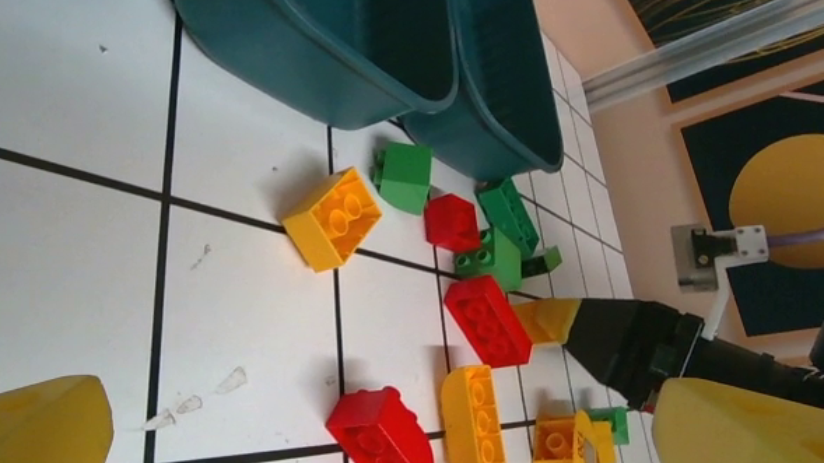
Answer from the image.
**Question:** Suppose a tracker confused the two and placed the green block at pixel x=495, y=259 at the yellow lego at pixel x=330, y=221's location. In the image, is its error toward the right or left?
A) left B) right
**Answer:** A

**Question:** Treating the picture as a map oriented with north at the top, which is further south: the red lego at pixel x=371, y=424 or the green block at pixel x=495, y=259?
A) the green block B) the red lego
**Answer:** B

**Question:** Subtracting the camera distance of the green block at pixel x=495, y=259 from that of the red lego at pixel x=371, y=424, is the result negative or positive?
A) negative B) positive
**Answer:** A

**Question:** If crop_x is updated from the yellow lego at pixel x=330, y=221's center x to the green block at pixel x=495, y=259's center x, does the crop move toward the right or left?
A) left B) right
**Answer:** B

